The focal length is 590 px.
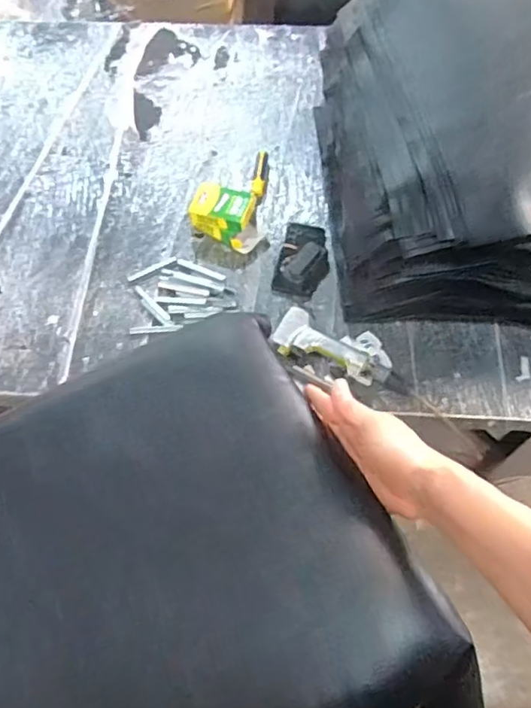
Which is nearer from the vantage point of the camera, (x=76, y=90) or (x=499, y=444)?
(x=76, y=90)

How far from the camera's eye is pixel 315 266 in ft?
3.771

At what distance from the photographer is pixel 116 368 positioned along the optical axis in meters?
0.612

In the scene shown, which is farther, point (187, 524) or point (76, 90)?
point (76, 90)

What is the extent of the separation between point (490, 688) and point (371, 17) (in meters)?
1.381

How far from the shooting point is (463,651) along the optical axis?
0.509m

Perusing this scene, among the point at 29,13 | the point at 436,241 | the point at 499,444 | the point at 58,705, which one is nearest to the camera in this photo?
the point at 58,705

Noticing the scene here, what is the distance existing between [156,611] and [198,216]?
2.747 ft

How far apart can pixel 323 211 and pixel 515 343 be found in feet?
1.508

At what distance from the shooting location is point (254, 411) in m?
0.590

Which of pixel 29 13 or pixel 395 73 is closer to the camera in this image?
pixel 395 73

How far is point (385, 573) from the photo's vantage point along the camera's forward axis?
0.520m

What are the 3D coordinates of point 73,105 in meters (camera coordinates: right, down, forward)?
(-0.452, -0.584, 1.380)

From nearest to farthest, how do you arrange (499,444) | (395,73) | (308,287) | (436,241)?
(436,241) < (395,73) < (308,287) < (499,444)

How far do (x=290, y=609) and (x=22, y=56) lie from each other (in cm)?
149.8

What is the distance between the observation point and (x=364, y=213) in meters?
0.946

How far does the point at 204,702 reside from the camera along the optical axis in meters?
0.459

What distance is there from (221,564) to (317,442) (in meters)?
0.150

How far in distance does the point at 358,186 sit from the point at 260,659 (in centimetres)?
72.4

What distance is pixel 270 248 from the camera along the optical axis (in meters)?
1.175

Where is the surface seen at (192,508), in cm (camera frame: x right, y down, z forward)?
(-6.6, 13.7, 53.0)

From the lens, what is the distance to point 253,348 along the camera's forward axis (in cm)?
63.5

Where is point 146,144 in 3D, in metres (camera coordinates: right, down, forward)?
(-0.268, -0.471, 1.319)
